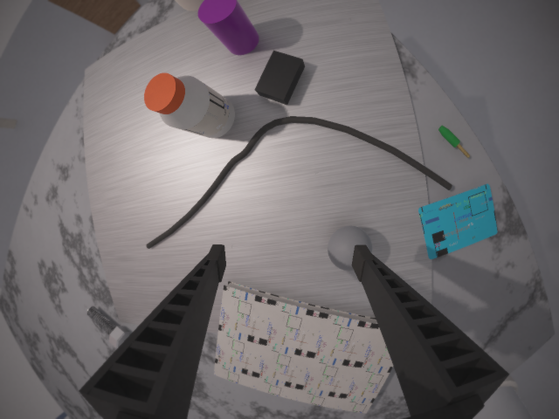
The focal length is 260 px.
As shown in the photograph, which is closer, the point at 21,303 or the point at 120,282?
the point at 120,282

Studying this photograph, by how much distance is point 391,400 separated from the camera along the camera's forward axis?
0.25 m

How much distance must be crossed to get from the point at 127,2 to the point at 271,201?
1.90 meters

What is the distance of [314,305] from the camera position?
0.26 metres

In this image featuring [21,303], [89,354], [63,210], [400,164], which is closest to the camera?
[400,164]

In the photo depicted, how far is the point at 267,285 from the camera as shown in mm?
266

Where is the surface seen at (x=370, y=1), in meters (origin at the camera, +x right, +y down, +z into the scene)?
(0.097, -0.222, 0.207)

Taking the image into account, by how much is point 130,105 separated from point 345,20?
27.2cm

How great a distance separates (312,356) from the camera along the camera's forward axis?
25.1cm

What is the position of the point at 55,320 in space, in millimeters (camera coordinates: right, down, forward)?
(-489, 243, 391)

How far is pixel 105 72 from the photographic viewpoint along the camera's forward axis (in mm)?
286

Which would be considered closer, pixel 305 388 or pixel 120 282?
pixel 305 388

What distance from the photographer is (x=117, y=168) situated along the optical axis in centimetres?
29.3

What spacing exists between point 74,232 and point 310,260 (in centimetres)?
36.8

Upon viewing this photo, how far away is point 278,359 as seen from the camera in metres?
0.26

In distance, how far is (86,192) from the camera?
316 millimetres

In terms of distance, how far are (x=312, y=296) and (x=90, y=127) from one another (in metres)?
0.37
